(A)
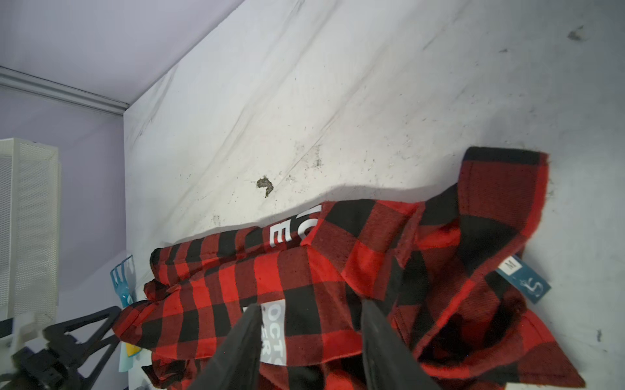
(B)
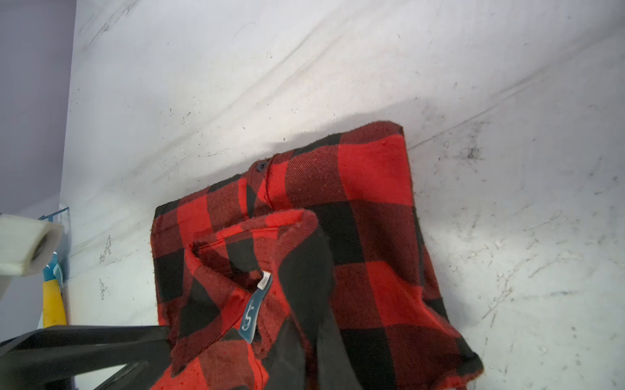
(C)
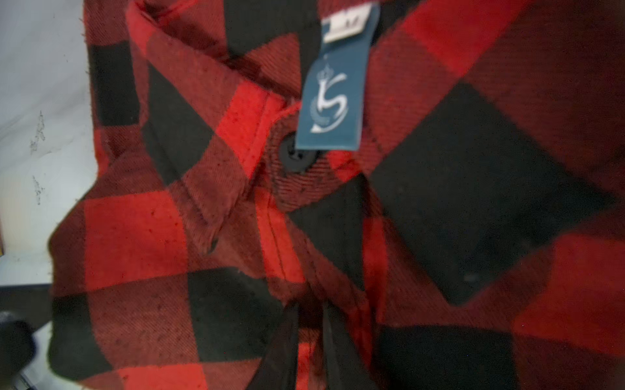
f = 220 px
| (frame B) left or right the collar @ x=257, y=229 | left |
